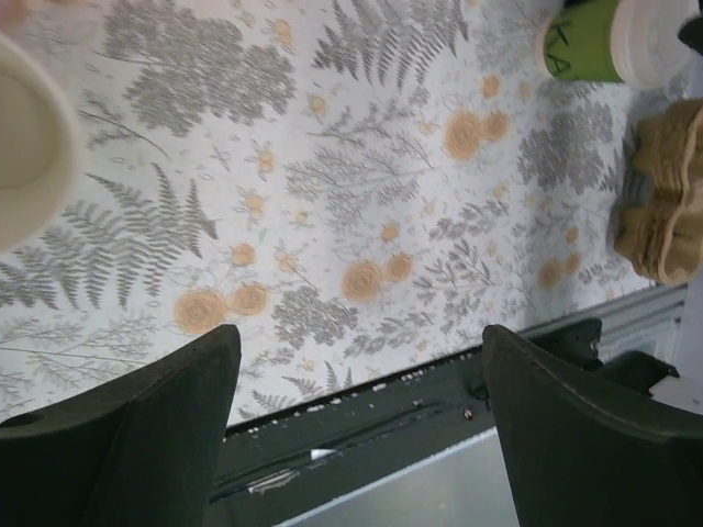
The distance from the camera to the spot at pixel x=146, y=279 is 36.1 cm.
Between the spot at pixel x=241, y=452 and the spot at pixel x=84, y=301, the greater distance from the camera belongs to the spot at pixel x=241, y=452.
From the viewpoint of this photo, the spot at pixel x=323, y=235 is 41.8 cm away.
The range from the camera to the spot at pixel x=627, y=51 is 37.2 cm.
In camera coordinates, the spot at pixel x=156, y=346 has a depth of 37.8 cm.
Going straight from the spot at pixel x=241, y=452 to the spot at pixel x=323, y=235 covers 21.5 cm.
